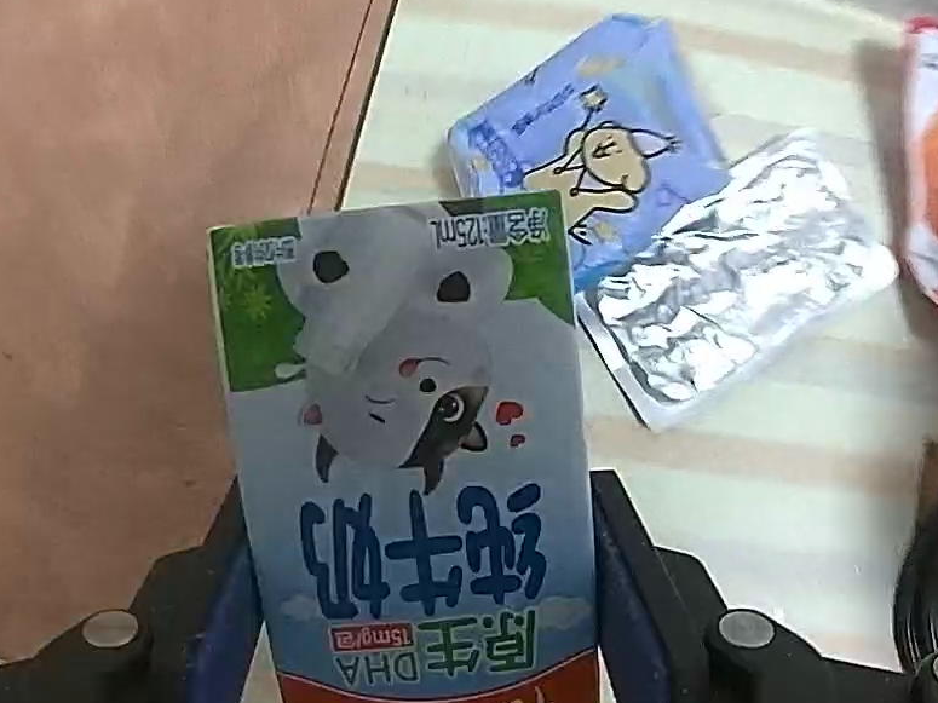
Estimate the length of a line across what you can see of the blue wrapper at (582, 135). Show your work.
Actual span: about 9.1 cm
Opposite edges: (535, 68), (654, 237)
Apparent span = sqrt((654 - 535)^2 + (237 - 68)^2) = 207 px
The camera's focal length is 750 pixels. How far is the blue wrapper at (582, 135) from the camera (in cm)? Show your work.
Distance = focal length * actual span / apparent span = 750 * 9.1 / 207 = 33.0 cm
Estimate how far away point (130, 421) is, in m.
0.33
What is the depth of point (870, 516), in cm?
27.1
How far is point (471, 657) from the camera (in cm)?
9.7
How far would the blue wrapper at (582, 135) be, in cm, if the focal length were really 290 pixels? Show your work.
Distance = focal length * actual span / apparent span = 290 * 9.1 / 207 = 12.7 cm
